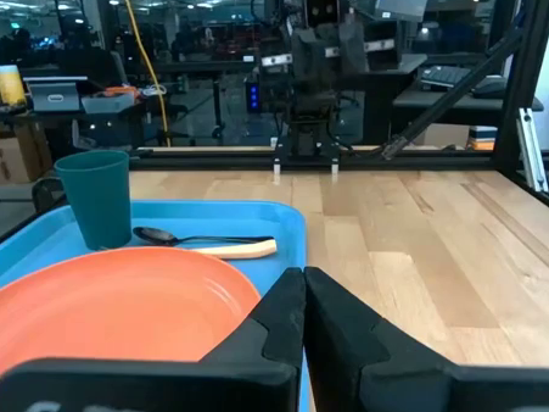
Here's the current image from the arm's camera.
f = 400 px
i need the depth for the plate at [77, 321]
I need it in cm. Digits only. 35
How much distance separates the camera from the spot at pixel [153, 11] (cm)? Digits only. 352
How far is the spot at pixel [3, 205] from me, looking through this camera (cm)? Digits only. 266
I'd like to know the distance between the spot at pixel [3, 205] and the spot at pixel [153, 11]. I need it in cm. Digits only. 210
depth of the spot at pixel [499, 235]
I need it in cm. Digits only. 52
